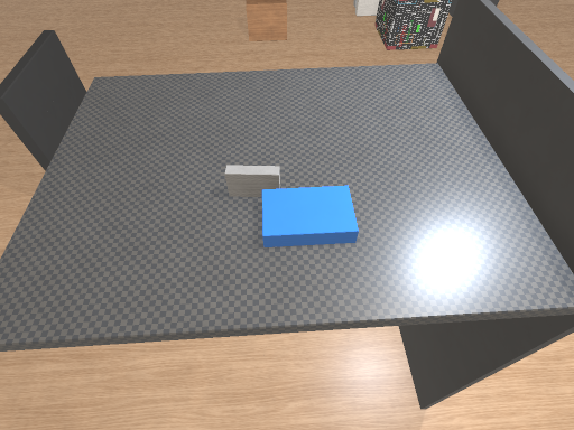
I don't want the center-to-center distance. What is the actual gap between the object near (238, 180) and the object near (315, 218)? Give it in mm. 8
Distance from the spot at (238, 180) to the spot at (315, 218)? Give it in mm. 158
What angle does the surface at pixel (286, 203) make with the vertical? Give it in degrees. 90
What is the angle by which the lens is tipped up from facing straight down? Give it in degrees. 38
